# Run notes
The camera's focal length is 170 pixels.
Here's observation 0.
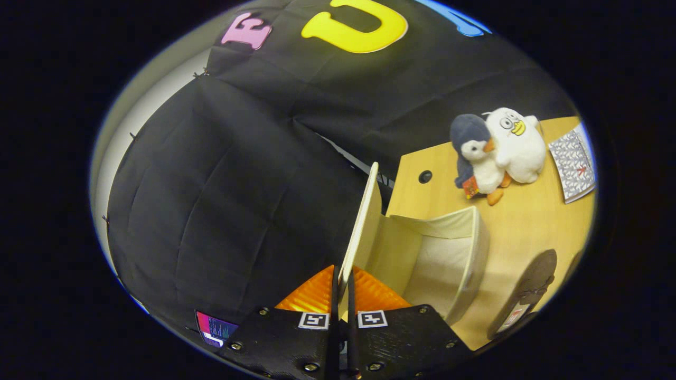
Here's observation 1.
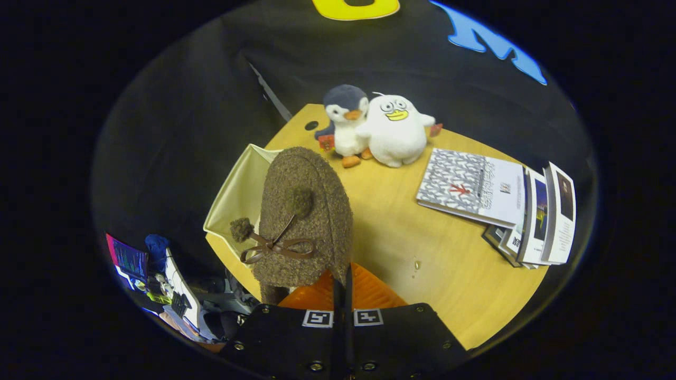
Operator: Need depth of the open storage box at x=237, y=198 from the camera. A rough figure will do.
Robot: About 403 millimetres from the camera.
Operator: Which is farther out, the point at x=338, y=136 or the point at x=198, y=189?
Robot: I'd go with the point at x=198, y=189.
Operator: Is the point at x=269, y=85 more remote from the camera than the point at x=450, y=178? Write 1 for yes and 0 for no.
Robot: 1
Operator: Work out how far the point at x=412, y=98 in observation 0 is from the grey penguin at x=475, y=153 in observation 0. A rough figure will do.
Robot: Somewhere around 385 millimetres.
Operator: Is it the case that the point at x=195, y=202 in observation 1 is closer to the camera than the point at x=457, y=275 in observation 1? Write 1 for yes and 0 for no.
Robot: 0
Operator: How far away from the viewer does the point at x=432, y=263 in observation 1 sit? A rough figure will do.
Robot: 314 millimetres, roughly.
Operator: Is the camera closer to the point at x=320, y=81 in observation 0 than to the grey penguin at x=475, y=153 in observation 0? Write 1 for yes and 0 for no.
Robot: 0
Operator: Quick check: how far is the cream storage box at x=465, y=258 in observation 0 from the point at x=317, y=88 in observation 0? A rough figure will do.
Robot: Somewhere around 829 millimetres.
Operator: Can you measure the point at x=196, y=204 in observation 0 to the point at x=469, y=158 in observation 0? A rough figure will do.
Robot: My estimate is 950 millimetres.
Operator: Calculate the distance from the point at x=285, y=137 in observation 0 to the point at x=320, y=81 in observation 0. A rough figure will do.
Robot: About 371 millimetres apart.
